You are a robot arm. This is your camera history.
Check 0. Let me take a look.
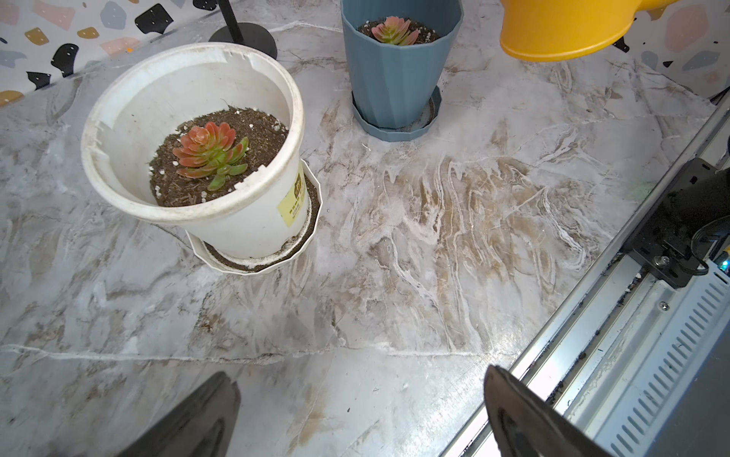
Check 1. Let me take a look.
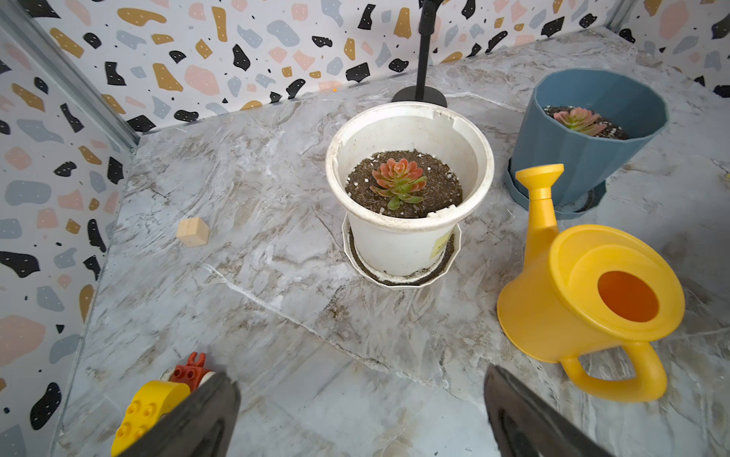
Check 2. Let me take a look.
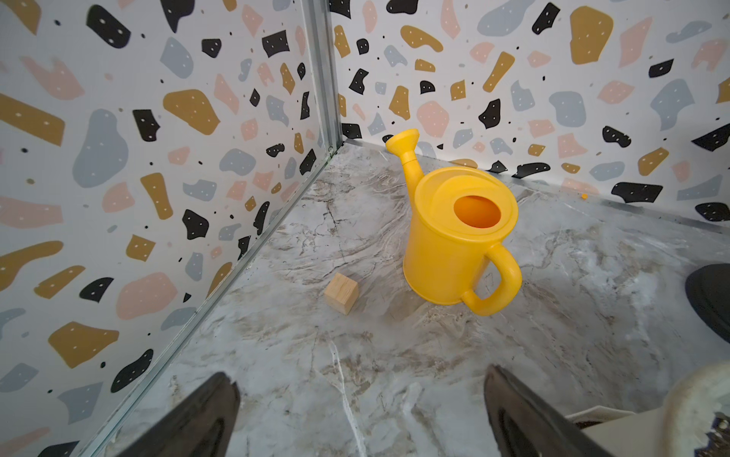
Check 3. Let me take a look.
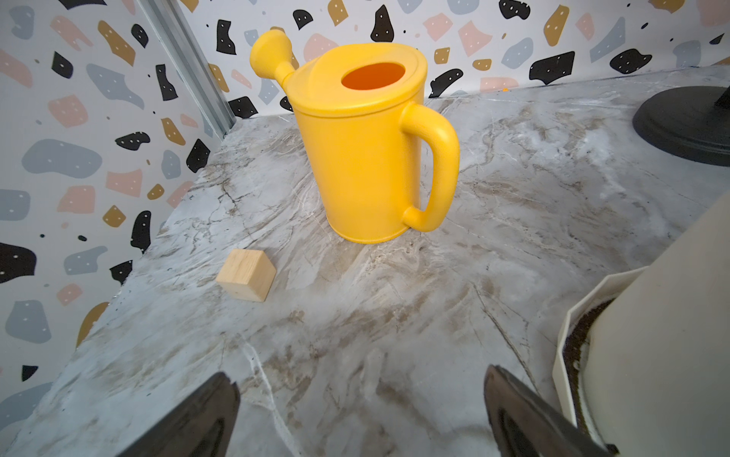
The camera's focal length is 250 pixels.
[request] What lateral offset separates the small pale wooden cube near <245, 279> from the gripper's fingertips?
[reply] left by 8.8cm
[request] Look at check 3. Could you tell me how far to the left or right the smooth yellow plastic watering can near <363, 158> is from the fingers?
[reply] right by 0.2cm
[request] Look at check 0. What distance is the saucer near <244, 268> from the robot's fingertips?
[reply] 24.5cm
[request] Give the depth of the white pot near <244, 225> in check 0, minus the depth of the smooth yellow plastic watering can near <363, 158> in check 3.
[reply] 5.3cm
